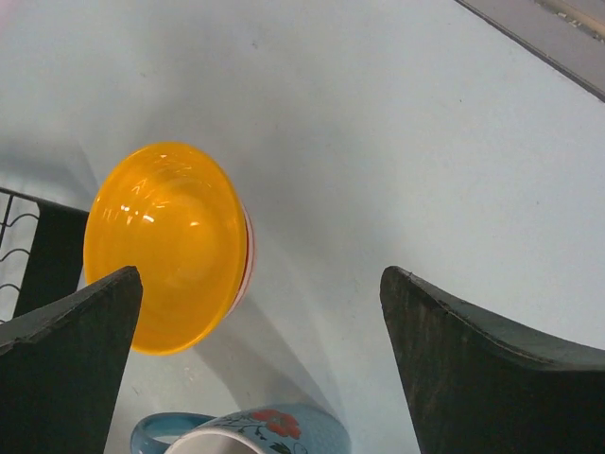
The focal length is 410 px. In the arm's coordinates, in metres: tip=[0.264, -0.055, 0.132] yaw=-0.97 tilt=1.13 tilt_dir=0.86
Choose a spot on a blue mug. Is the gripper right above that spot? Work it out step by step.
Blue mug: pixel (285, 429)
Spot straight below the gripper: (356, 285)
Error right in the image ~ -0.013 m
Error up in the image ~ -0.066 m
Image right, in the arm's axes = (cos(yaw), sin(yaw)) = (cos(-0.97), sin(-0.97)) = (0.565, -0.825)
Image up, in the arm's axes = (-sin(yaw), cos(yaw)) = (0.825, 0.565)
Move = error right * image right + error up * image up = -0.013 * (0.565, -0.825) + (-0.066) * (0.825, 0.565) = (-0.062, -0.027) m
Goal = tip + move = (0.264, -0.055) + (-0.062, -0.027) = (0.202, -0.082) m
Length of the move = sqrt((-0.062)**2 + (-0.027)**2) = 0.068 m
Lined up (within 0.02 m)? 0.068 >= 0.02, so no
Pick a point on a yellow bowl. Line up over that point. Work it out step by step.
Yellow bowl: pixel (166, 219)
Spot straight below the gripper: (356, 285)
Error right in the image ~ -0.102 m
Error up in the image ~ 0.042 m
Image right, in the arm's axes = (cos(yaw), sin(yaw)) = (cos(-0.97), sin(-0.97)) = (0.565, -0.825)
Image up, in the arm's axes = (-sin(yaw), cos(yaw)) = (0.825, 0.565)
Move = error right * image right + error up * image up = -0.102 * (0.565, -0.825) + 0.042 * (0.825, 0.565) = (-0.023, 0.108) m
Goal = tip + move = (0.264, -0.055) + (-0.023, 0.108) = (0.241, 0.053) m
Length of the move = sqrt((-0.023)**2 + 0.108**2) = 0.110 m
Lined up already (within 0.02 m)? 0.110 >= 0.02, so no
